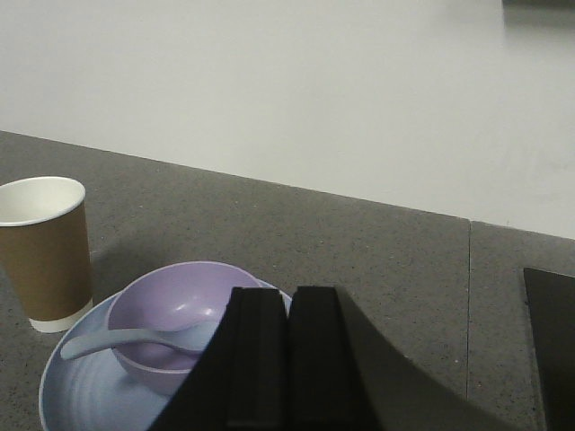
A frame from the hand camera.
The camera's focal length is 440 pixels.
The point at 355,326 and the point at 225,109: which is further from the camera?
The point at 225,109
how far away is the point at 225,109 from the point at 248,268
30.0 centimetres
What depth does the camera see the point at 38,193 at?
43.2 centimetres
Please determine how far apart the point at 255,232 and the point at 463,410 are.
53.4 centimetres
